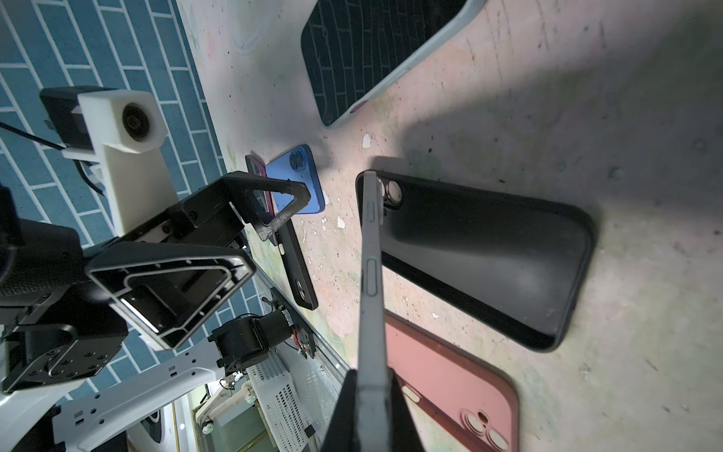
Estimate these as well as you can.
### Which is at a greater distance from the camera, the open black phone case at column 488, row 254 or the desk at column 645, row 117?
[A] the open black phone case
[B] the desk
[A] the open black phone case

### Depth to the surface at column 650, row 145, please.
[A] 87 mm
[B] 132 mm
[A] 87 mm

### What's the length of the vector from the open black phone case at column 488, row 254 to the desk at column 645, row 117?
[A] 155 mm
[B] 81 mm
[B] 81 mm

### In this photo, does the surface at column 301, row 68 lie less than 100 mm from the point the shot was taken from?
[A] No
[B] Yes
[A] No

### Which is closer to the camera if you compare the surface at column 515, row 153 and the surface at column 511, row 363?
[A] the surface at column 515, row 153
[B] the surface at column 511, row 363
[A] the surface at column 515, row 153

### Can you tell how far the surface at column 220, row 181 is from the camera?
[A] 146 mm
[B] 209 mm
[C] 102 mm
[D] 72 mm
[B] 209 mm

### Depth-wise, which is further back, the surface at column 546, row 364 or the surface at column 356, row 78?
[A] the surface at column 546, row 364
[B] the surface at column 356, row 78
[B] the surface at column 356, row 78

